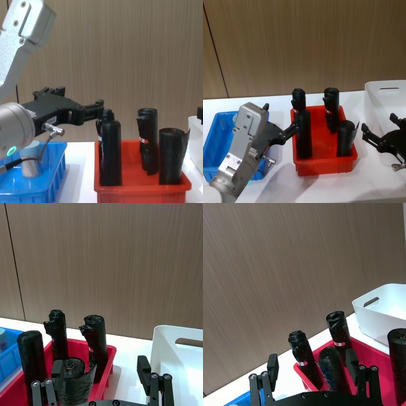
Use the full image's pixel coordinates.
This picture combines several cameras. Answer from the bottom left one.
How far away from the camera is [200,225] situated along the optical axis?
0.469 meters

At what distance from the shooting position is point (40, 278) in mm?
658

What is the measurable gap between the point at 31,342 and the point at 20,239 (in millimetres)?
455

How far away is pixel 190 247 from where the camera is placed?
493 millimetres

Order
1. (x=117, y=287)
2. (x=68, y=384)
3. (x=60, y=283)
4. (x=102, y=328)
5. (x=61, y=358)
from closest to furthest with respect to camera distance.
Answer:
1. (x=68, y=384)
2. (x=102, y=328)
3. (x=61, y=358)
4. (x=117, y=287)
5. (x=60, y=283)

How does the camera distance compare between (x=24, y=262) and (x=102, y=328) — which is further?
(x=24, y=262)

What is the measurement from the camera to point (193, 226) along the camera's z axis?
18.67 inches

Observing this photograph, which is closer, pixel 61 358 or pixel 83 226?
pixel 61 358

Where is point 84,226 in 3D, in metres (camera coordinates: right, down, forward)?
(-0.053, -0.239, 0.550)

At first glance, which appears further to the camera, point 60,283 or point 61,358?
point 60,283

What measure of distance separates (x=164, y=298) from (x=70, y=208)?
1.292 ft

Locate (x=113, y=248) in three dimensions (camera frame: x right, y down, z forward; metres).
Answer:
(0.036, -0.171, 0.549)

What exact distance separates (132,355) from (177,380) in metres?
0.141

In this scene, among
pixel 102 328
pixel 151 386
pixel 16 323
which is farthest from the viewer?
pixel 16 323

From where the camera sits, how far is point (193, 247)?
49.1 cm

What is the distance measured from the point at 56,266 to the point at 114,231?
0.760 feet

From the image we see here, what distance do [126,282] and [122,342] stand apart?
7.90 inches

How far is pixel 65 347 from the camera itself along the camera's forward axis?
1.486ft

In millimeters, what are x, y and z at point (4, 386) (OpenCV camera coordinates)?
(-233, 196, 420)

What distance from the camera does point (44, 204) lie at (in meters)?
0.559

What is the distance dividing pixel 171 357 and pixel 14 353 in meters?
0.418

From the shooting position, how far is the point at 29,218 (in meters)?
0.587

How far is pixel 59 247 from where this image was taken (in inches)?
23.46
